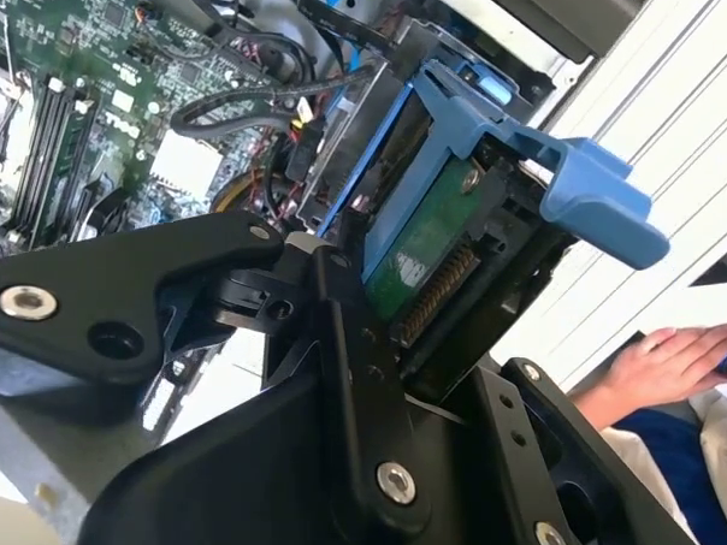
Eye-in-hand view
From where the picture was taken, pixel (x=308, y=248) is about 12.3 cm away.
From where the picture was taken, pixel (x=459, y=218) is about 10.1 cm away.
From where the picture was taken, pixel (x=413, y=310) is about 10.5 cm away.
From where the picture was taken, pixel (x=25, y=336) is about 6.1 cm away.
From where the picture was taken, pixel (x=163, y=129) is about 36.6 cm away.
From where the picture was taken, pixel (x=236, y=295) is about 10.4 cm away.
